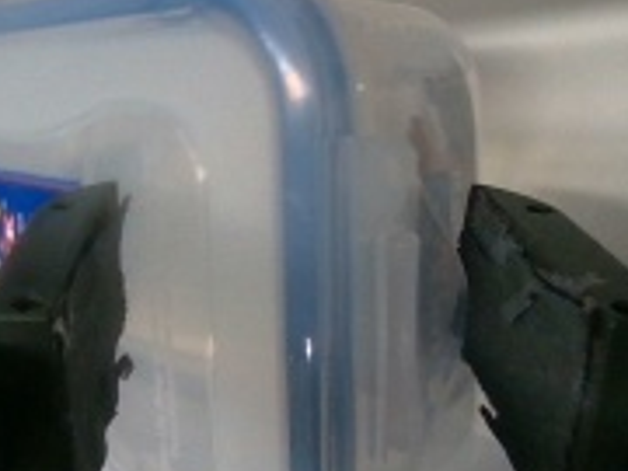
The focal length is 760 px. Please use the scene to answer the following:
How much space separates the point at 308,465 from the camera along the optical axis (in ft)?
0.280

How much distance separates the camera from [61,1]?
0.107 metres

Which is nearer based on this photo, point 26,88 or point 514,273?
point 514,273

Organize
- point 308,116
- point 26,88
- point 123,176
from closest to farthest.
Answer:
point 308,116, point 123,176, point 26,88

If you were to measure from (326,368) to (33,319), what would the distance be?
1.24 inches

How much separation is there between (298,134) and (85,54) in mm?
41

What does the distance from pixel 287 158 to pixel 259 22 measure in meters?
0.015

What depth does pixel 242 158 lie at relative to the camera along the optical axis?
0.083 m

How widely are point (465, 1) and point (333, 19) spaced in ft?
0.331

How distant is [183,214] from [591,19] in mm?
98

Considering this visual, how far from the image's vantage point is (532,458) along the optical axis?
0.087 m

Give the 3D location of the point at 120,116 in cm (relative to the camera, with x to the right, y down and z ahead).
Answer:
(-2.5, -1.5, 9.6)

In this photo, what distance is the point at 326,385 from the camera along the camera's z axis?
0.270 feet

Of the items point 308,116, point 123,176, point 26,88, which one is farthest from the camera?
point 26,88

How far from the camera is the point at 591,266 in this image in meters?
0.083

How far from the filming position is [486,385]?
0.098m

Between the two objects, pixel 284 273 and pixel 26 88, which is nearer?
pixel 284 273

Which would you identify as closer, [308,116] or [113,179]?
[308,116]

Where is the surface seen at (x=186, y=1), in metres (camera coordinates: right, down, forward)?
(-0.015, -0.027, 0.085)

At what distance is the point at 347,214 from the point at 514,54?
0.306 ft

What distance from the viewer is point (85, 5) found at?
100 millimetres

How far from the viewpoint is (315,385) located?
0.082 metres

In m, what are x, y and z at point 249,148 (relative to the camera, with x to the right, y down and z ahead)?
(-0.007, -0.009, 0.082)
